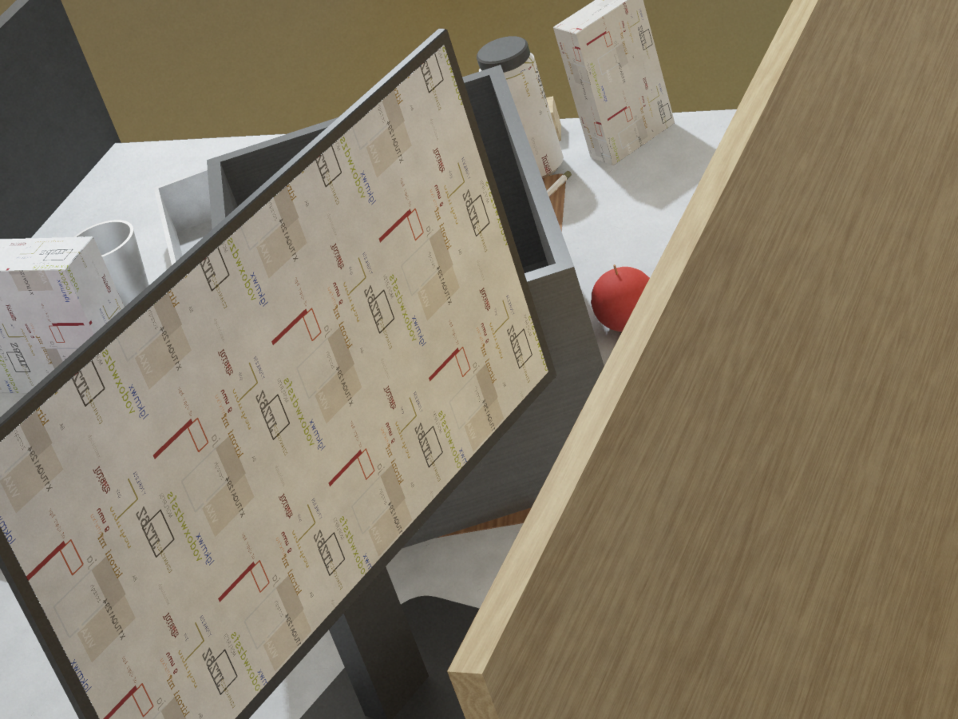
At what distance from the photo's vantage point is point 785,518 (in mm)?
1547

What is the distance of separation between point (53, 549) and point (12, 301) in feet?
2.85

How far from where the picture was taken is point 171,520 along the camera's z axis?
4.816 feet

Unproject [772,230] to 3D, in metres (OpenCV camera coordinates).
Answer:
(0.205, -0.090, 1.522)

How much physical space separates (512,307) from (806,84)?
1.000 feet

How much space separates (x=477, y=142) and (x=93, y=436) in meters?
0.43

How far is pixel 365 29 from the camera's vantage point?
4.63 m

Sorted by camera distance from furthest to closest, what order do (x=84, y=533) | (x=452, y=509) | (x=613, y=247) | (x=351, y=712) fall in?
(x=613, y=247), (x=452, y=509), (x=351, y=712), (x=84, y=533)

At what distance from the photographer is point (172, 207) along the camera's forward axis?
8.097ft

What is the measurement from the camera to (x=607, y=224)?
7.371 feet

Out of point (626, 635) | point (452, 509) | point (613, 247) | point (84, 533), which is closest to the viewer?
point (626, 635)

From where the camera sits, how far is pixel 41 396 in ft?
4.47

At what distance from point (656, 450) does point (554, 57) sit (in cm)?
301.5

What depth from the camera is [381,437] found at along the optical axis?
163.2 cm

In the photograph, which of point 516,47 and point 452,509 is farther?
point 516,47

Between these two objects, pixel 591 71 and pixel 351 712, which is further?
pixel 591 71

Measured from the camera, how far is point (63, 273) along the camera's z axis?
2.16 meters

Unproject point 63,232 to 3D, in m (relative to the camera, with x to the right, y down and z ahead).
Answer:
(-0.491, -0.151, 2.575)

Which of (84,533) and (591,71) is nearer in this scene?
(84,533)

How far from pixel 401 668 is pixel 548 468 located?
0.830 ft

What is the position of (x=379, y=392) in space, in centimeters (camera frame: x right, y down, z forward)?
(-7.4, 2.5, 162.3)

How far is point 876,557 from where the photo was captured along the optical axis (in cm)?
175.1

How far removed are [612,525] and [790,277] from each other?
361 millimetres
